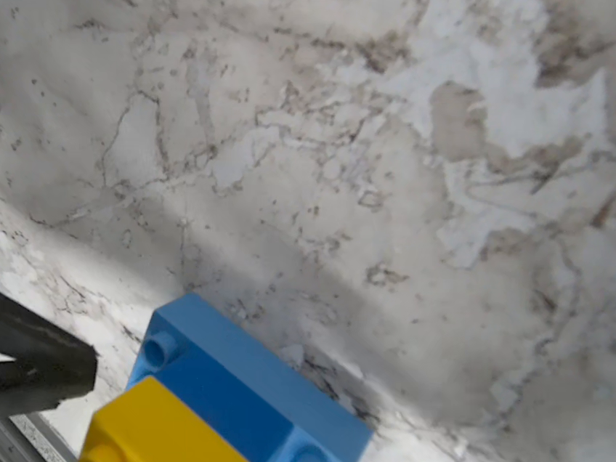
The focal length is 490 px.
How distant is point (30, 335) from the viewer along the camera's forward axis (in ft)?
0.306

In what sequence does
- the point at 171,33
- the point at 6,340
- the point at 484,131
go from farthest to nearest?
1. the point at 171,33
2. the point at 484,131
3. the point at 6,340

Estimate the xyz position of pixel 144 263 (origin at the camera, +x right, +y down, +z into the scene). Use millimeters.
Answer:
(-54, 10, 152)

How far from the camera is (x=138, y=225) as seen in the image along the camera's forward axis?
15.0cm

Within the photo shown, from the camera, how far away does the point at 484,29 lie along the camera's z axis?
0.112 meters

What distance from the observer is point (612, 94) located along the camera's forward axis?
0.107 metres

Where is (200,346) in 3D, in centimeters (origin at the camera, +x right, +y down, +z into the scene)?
(-2.7, 2.7, 11.9)

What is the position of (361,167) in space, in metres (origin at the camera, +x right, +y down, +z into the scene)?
(0.011, -0.013, 0.124)

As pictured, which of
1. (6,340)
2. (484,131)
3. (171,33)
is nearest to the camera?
(6,340)

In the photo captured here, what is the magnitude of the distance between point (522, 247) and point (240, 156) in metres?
0.068

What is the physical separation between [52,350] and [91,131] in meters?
0.080

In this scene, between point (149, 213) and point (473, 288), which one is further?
point (149, 213)

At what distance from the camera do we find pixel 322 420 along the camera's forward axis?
0.121m

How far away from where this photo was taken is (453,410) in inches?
4.90

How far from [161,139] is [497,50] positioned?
85mm

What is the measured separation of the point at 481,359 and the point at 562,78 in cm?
5.5

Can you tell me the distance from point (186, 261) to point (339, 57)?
0.067 metres

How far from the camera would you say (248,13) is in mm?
128

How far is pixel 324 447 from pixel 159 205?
8.1 cm

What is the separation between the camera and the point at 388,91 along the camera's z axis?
0.120m

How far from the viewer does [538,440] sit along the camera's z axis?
119 mm

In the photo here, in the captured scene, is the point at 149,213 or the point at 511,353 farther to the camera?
the point at 149,213
